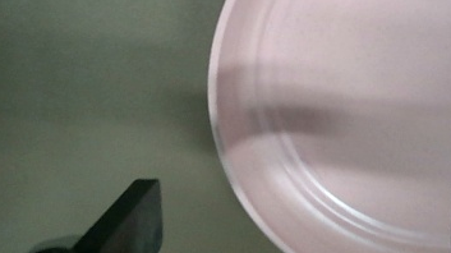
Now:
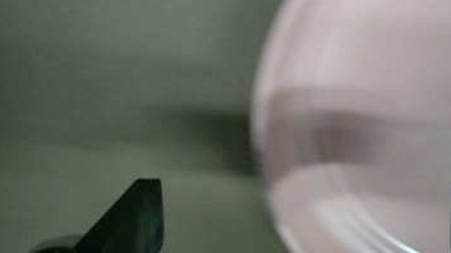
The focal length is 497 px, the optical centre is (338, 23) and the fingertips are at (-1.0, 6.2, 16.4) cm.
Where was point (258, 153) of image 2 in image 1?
[216, 123]
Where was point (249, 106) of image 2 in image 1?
[208, 81]
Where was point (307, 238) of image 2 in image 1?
[261, 200]
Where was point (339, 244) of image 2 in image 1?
[289, 205]
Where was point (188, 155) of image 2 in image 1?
[156, 126]
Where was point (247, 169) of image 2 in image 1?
[208, 139]
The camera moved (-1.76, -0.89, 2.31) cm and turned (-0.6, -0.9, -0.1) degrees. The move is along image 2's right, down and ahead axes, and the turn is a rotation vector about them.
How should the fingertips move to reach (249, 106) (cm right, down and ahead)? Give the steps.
Match in image 1: (208, 81)
Lens distortion: small
With the camera's turn undone = (208, 81) rotated by (0.6, 0.9, 0.1) degrees = (216, 75)
Shift in x = 216 − 249 = -33 px
Pixels from centre = 216 − 338 = -122 px
Depth = (focal length × move right − pixels from centre × move ahead) / shift = (497 × (-1.76) − (-122) × 2.31) / (-33) = (-874.72 − (-281.82)) / (-33) = -592.9 / (-33) = 18.0 cm
Right of the camera = (x − centre x) × depth / focal length = (249 − 338) × 18.0 / 497 = -3.2 cm
Down from the camera = (y − centre y) × depth / focal length = (106 − 23) × 18.0 / 497 = 3.0 cm
From the fingertips = (right, down, depth) − fingertips = (-3.2, 3.0, 18.0) − (-1.0, 6.2, 16.4) = (-2.2, -3.2, 1.6) cm
Would closing now pinch that exact spot? no
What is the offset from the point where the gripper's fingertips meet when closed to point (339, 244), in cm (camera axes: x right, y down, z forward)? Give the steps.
Match in image 1: (289, 205)
Lens distortion: small
With the camera's turn undone = (289, 205) rotated by (0.6, 0.9, 0.1) degrees = (297, 199)
Shift in y = 199 − 244 = -45 px
Pixels from centre = 199 − 23 = 176 px
Depth = (focal length × move down − pixels from centre × move ahead) / shift = (497 × (-0.89) − 176 × 2.31) / (-45) = (-442.33 − 406.56) / (-45) = -848.89 / (-45) = 18.9 cm
Right of the camera = (x − centre x) × depth / focal length = (339 − 338) × 18.9 / 497 = 0.0 cm
Down from the camera = (y − centre y) × depth / focal length = (244 − 23) × 18.9 / 497 = 8.4 cm
From the fingertips = (right, down, depth) − fingertips = (0.0, 8.4, 18.9) − (-1.0, 6.2, 16.4) = (1.0, 2.2, 2.5) cm
Would closing now pinch that exact spot? no
